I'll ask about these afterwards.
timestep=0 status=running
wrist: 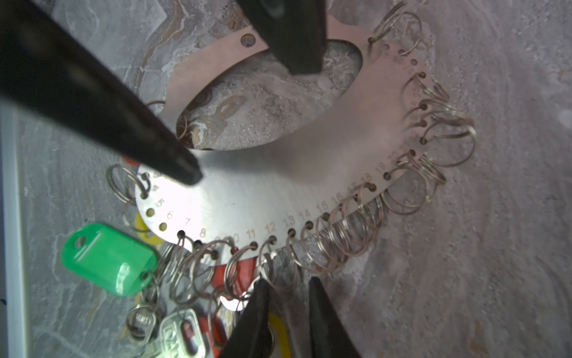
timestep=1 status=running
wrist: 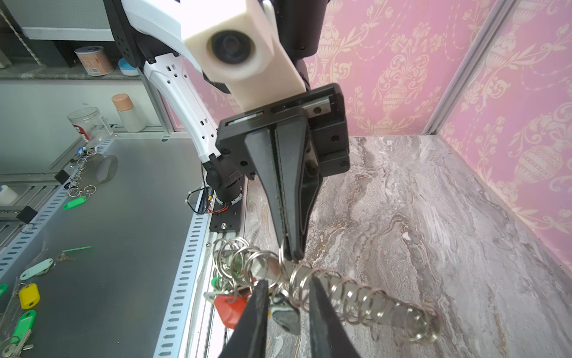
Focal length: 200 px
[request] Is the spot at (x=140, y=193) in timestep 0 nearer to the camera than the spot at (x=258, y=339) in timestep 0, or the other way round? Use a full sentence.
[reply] Of the spot at (x=258, y=339) in timestep 0 and the spot at (x=140, y=193) in timestep 0, the shallower in depth is the spot at (x=258, y=339) in timestep 0.
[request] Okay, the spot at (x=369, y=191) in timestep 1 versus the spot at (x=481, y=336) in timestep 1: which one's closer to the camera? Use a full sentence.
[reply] Of the spot at (x=481, y=336) in timestep 1 and the spot at (x=369, y=191) in timestep 1, the one nearer the lens is the spot at (x=481, y=336) in timestep 1.
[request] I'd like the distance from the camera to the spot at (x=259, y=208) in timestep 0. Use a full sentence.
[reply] The distance from the camera to the spot at (x=259, y=208) in timestep 0 is 0.11 m.
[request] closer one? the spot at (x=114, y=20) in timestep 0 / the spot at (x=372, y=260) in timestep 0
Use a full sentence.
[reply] From the camera's viewpoint, the closer of the spot at (x=114, y=20) in timestep 0 and the spot at (x=372, y=260) in timestep 0 is the spot at (x=372, y=260) in timestep 0.
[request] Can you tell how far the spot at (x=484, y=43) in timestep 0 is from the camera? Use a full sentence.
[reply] From where the picture was taken, the spot at (x=484, y=43) in timestep 0 is about 0.13 m away.
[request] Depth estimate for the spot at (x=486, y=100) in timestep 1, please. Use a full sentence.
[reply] The camera sees the spot at (x=486, y=100) in timestep 1 at a depth of 0.63 m.
